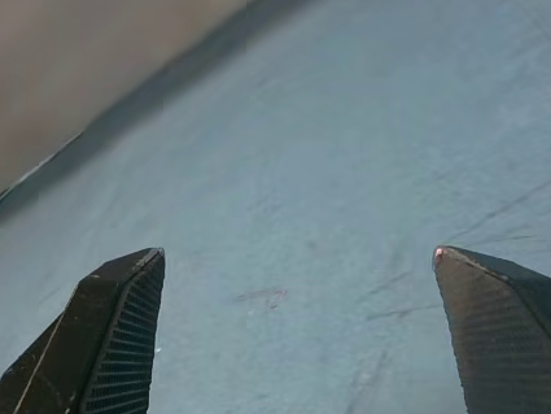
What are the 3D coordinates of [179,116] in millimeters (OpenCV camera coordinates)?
(-93, -88, 492)

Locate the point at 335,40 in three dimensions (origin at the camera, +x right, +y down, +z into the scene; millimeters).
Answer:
(43, -120, 371)

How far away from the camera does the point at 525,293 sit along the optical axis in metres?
0.077

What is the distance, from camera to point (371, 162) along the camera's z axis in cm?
25.3

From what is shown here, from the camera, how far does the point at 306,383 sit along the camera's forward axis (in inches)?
7.65

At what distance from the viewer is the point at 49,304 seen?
1.320 feet

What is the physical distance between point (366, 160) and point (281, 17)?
0.272 meters

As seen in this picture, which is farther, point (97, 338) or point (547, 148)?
point (547, 148)

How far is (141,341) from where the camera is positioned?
84 millimetres

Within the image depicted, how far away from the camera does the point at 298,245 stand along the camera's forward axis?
0.816ft

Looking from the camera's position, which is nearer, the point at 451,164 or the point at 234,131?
the point at 451,164

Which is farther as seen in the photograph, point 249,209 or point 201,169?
point 201,169

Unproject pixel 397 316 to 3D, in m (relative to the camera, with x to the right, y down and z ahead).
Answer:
(0.044, 0.039, 0.187)

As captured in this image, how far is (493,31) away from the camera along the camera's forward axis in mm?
255

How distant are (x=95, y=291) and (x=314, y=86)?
0.291 m

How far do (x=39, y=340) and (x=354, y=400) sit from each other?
5.24 inches

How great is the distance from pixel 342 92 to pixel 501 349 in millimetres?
252

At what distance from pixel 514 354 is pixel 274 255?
184 millimetres

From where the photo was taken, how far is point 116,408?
7.1cm

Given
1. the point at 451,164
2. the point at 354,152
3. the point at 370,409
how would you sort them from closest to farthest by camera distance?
the point at 370,409 → the point at 451,164 → the point at 354,152

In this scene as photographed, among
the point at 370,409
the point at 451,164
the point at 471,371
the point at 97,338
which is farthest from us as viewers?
the point at 451,164

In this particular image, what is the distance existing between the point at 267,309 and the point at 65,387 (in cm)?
17.8

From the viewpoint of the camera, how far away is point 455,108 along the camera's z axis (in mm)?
238
